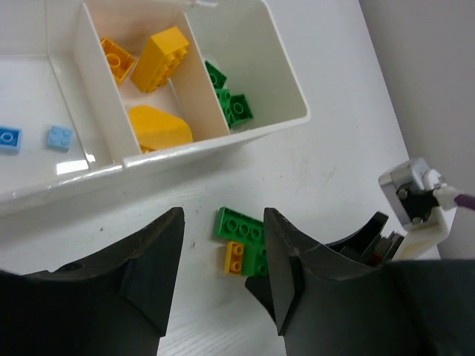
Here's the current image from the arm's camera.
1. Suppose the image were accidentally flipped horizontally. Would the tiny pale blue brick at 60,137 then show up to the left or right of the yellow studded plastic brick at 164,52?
Right.
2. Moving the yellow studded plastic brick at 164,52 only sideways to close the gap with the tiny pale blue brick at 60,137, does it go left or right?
Left.
